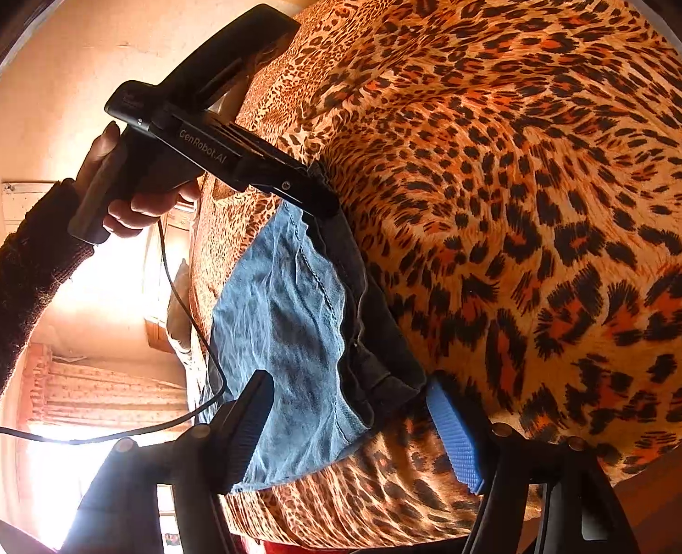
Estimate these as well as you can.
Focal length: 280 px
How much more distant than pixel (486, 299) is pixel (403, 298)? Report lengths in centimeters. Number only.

5.1

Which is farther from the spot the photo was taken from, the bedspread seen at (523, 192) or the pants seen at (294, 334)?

pants

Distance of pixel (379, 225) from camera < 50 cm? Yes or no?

Yes

